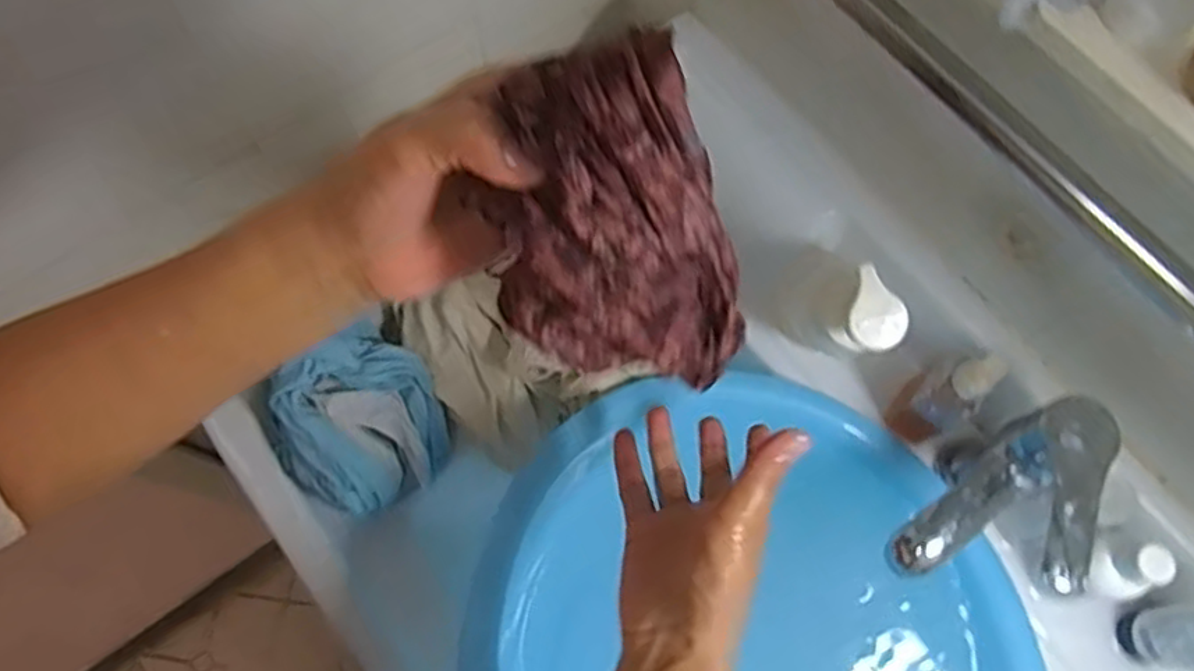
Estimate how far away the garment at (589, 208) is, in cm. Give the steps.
Edges: (598, 42), (700, 389)
Actual span ≈ 13.1 cm
Apparent span = √((700 − 598)² + (389 − 42)²) = 362 px
Focal length ≈ 830 px
Depth = focal length × actual span / apparent span = 830 × 13.1 / 362 = 30.0 cm
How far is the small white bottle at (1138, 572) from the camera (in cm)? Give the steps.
Edges: (1090, 572), (1177, 572)
Actual span ≈ 5.3 cm
Apparent span = 1177 − 1090 = 87 px
Depth = focal length × actual span / apparent span = 830 × 5.3 / 87 = 50.6 cm
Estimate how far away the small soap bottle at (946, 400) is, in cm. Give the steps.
Edges: (982, 354), (911, 446)
Actual span ≈ 7.9 cm
Apparent span = √((982 − 911)² + (446 − 354)²) = 116 px
Depth = focal length × actual span / apparent span = 830 × 7.9 / 116 = 56.5 cm
